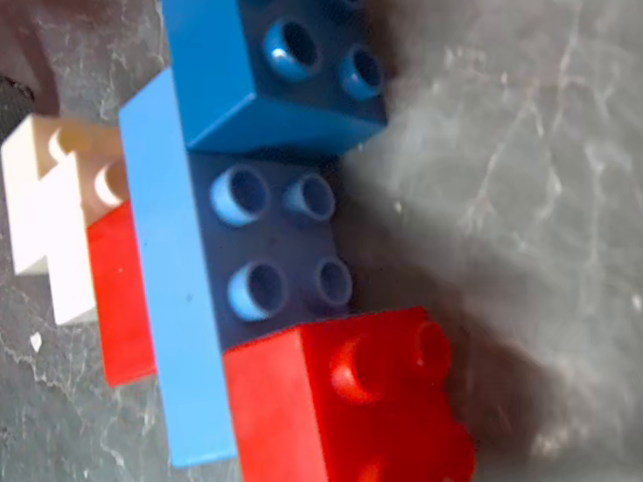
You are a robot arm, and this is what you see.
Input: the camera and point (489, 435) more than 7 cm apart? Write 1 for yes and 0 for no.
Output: 1
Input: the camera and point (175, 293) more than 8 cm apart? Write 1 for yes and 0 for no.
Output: 1
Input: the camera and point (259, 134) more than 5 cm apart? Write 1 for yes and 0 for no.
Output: 1
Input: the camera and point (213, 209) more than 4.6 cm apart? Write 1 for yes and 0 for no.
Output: 1
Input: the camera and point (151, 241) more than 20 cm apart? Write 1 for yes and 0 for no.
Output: 0
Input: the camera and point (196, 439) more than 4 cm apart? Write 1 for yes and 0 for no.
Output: 1
